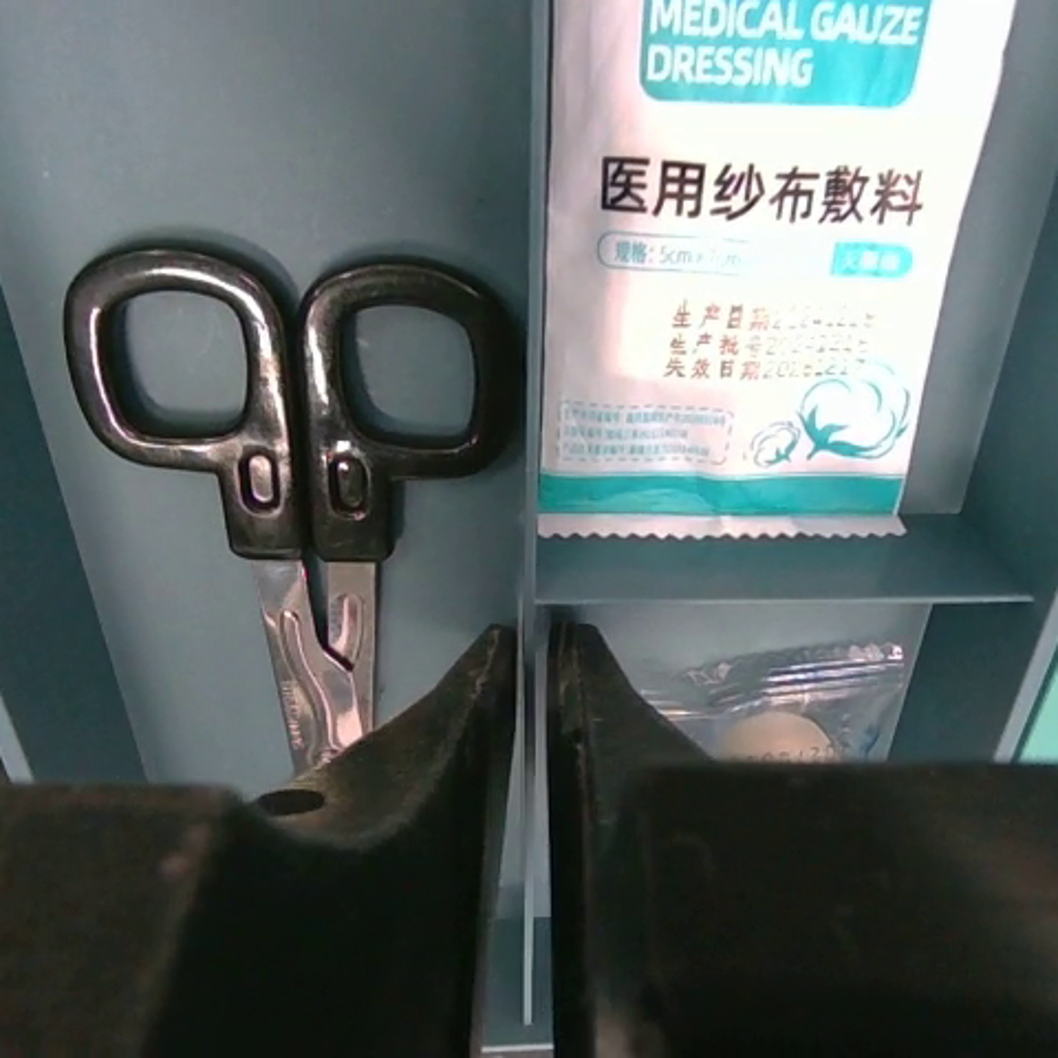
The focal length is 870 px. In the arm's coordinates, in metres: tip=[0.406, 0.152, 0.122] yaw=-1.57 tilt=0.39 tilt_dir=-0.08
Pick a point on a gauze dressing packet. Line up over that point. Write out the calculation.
Gauze dressing packet: pixel (761, 159)
Going straight down, the gripper lands at: (532, 634)
Offset right in the picture ≈ 0.030 m
Offset up in the picture ≈ 0.077 m
Picture right, in the arm's axes = (cos(yaw), sin(yaw)) = (cos(-1.57), sin(-1.57)) = (0.001, -1.000)
Picture up, in the arm's axes = (-sin(yaw), cos(yaw)) = (1.000, 0.001)
Move = offset right × picture right + offset up × picture up = 0.030 × (0.001, -1.000) + 0.077 × (1.000, 0.001) = (0.077, -0.030) m
New position = tip + move = (0.406, 0.152) + (0.077, -0.030) = (0.483, 0.122) m
Distance to move = √(0.077² + (-0.030)²) = 0.083 m
Already lined up (within 0.02 m)? 0.083 ≥ 0.02, so no
